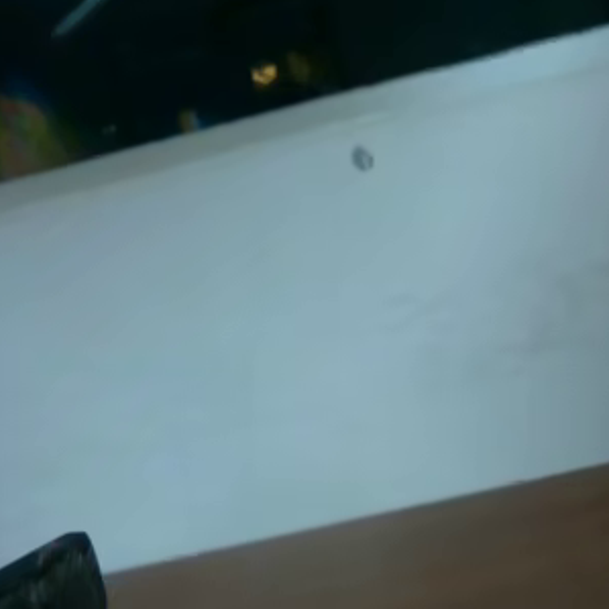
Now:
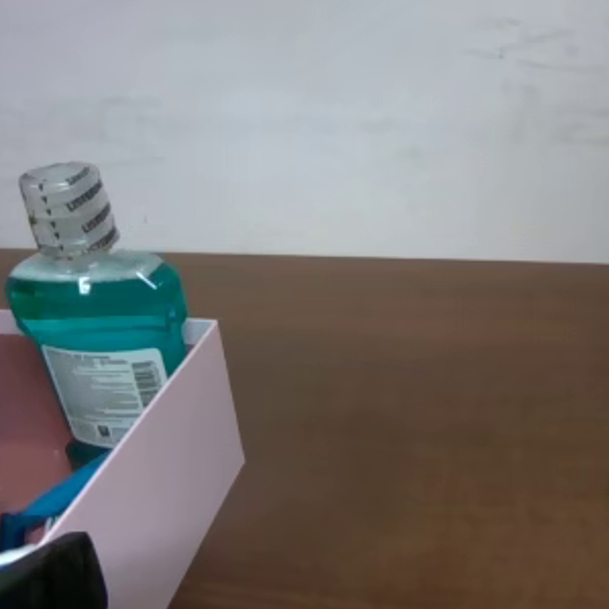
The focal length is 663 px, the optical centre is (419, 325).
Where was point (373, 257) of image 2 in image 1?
[343, 519]
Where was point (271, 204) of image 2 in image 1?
[238, 493]
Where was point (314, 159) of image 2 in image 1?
[269, 445]
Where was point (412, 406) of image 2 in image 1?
out of view
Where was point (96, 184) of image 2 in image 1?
out of view
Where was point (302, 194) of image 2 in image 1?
[264, 478]
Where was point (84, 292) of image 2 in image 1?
out of view
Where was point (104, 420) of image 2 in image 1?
out of view
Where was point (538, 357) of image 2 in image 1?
[514, 598]
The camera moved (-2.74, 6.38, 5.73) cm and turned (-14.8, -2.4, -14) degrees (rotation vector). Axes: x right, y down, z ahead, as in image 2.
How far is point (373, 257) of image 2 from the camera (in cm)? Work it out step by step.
Same point in image 1: (343, 519)
Lens distortion: small
Corrected for the turn = (343, 519) rotated by (14.8, 2.4, 14) degrees = (351, 324)
Shift in y = 324 - 257 = 67 px
Pixels from centre = 324 - 325 = -1 px
Depth = (focal length * move down - pixels from centre * move ahead) / shift = (663 * 6.38 - (-1) * 5.73) / 67 = (4229.94 - (-5.73)) / 67 = 4235.67 / 67 = 63.2 cm
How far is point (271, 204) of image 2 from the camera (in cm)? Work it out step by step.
Same point in image 1: (238, 493)
Lens distortion: small
Corrected for the turn = (238, 493) rotated by (14.8, 2.4, 14) degrees = (258, 276)
Shift in y = 276 - 204 = 72 px
Pixels from centre = 276 - 325 = -49 px
Depth = (focal length * move down - pixels from centre * move ahead) / shift = (663 * 6.38 - (-49) * 5.73) / 72 = (4229.94 - (-280.77)) / 72 = 4510.71 / 72 = 62.6 cm
